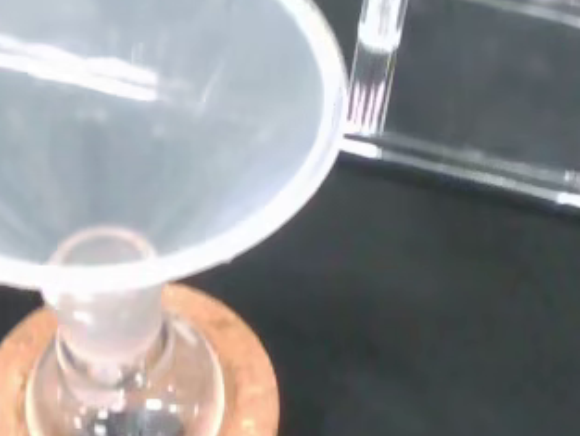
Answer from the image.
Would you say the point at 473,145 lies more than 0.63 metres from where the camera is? No.
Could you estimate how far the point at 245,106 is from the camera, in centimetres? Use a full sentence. The point at 245,106 has a depth from the camera of 23.3 centimetres.
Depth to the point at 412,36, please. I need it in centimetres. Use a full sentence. Looking through the camera, the point at 412,36 is about 43.6 centimetres away.
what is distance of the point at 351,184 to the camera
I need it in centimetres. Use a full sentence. Relative to the camera, the point at 351,184 sits at a depth of 39.2 centimetres.
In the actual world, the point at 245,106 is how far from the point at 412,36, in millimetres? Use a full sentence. The point at 245,106 and the point at 412,36 are 216 millimetres apart.
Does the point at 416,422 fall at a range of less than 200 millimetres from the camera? No.
